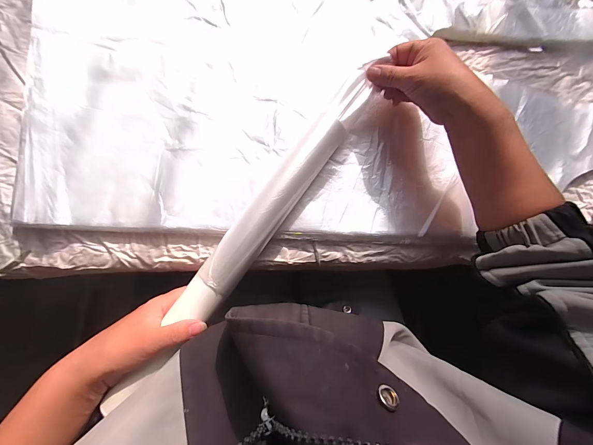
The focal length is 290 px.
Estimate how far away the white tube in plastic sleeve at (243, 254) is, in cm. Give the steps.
Edges: (376, 59), (105, 417)
Actual span ≈ 47.6 cm
Apparent span = √((376 - 105)² + (417 - 59)²) = 449 px
Depth = focal length · actual span / apparent span = 290 · 47.6 / 449 = 30.7 cm
